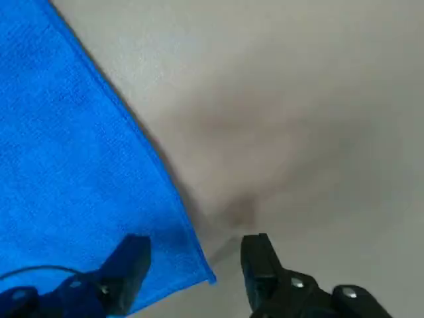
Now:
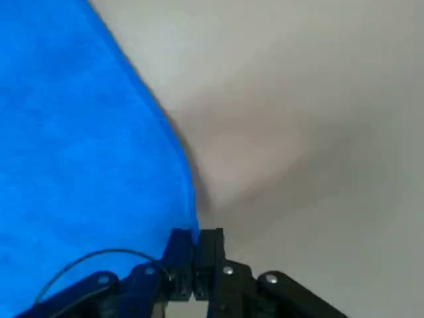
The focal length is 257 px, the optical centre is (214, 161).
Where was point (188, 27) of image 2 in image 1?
[155, 20]
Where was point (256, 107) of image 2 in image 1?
[235, 106]
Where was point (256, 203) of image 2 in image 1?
[241, 211]
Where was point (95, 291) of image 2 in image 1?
on the gripper
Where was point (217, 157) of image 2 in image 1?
[195, 162]
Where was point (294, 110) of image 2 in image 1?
[277, 108]
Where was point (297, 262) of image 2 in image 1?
hidden
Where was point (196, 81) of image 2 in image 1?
[167, 80]
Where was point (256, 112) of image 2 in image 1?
[235, 111]
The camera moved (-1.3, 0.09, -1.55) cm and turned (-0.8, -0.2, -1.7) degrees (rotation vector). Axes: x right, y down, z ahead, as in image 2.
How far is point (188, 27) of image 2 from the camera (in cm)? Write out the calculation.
Same point in image 1: (155, 20)
Lens distortion: small
Without the rotation = (155, 20) rotated by (0.8, 0.2, 1.7) degrees = (160, 14)
Disparity in x = 160 - 188 = -28 px
Pixels from centre = 160 - 214 = -54 px
Depth = (focal length · move right - pixels from centre · move ahead) / disparity = (257 · (-1.3) - (-54) · (-1.55)) / (-28) = (-334.1 - 83.7) / (-28) = -417.8 / (-28) = 14.9 cm
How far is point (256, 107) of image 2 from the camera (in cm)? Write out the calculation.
Same point in image 1: (235, 106)
Lens distortion: small
Without the rotation = (235, 106) rotated by (0.8, 0.2, 1.7) degrees = (238, 103)
Disparity in x = 238 - 256 = -18 px
Pixels from centre = 238 - 214 = 24 px
Depth = (focal length · move right - pixels from centre · move ahead) / disparity = (257 · (-1.3) - 24 · (-1.55)) / (-18) = (-334.1 - (-37.2)) / (-18) = -296.9 / (-18) = 16.5 cm
